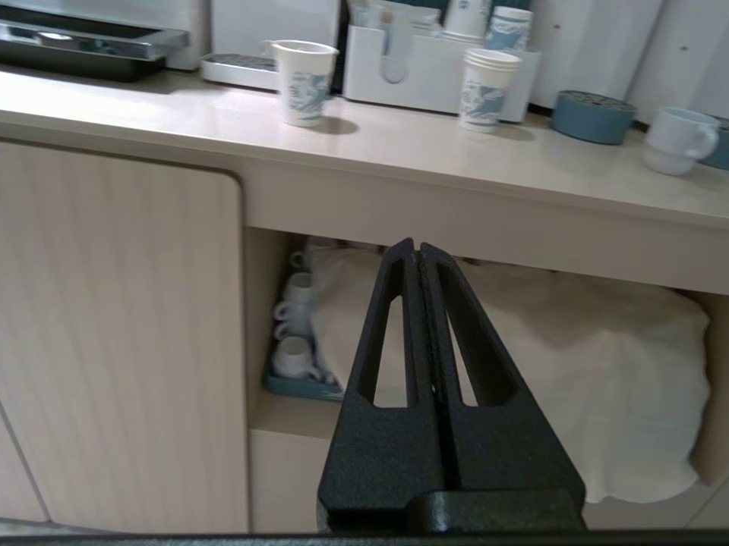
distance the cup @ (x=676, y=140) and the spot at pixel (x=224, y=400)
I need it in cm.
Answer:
Approximately 72.9 centimetres.
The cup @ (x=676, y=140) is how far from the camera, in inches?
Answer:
Approximately 24.5 inches.
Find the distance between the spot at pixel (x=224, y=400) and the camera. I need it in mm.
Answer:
Approximately 764 millimetres.
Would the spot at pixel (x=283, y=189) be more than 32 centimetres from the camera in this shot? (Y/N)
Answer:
Y.
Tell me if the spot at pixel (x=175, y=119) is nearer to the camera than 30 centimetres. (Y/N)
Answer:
N.
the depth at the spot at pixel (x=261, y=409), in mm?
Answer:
Approximately 854 millimetres.
